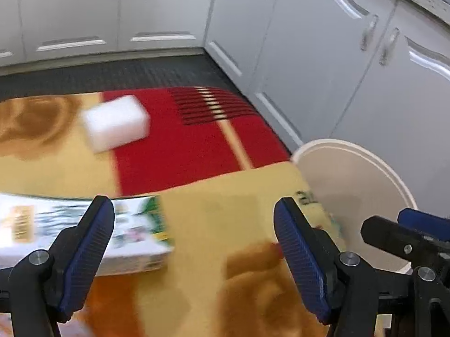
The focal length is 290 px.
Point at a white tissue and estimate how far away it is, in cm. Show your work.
Location: (113, 123)
Edge pixels: (109, 101), (124, 143)
Size in the image = sqrt((124 - 109)^2 + (143 - 101)^2) = 45 px
Real size: about 4.5 cm
Distance = focal length * real size / size in the image = 290 * 4.5 / 45 = 29.0 cm
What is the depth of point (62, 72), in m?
1.236
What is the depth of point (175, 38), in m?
1.409
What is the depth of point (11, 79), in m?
1.140
